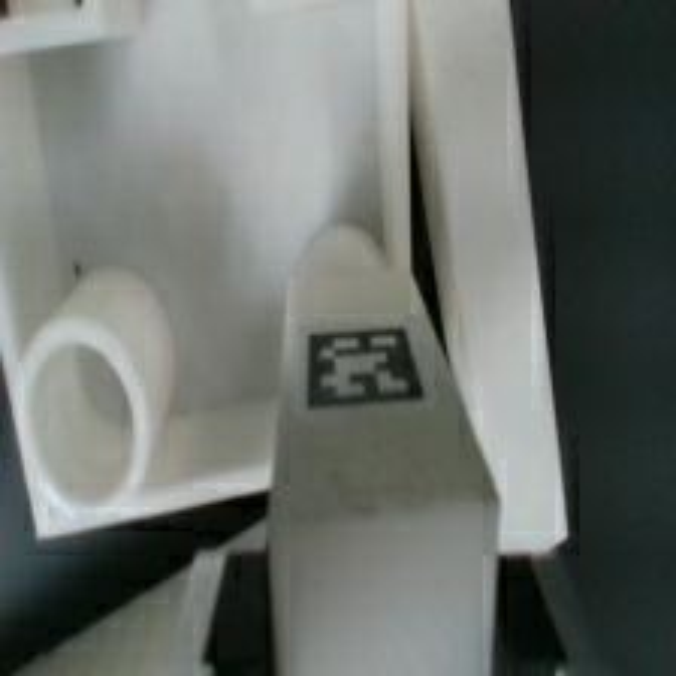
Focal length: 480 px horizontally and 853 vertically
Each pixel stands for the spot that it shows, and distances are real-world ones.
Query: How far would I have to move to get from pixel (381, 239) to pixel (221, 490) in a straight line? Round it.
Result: 6 cm
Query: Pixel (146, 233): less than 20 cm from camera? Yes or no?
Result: yes
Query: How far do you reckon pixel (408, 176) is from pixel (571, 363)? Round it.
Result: 7 cm
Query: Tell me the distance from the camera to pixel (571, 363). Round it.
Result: 16 cm
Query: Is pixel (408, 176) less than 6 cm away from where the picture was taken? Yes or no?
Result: no
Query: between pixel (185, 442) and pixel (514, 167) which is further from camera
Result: pixel (185, 442)
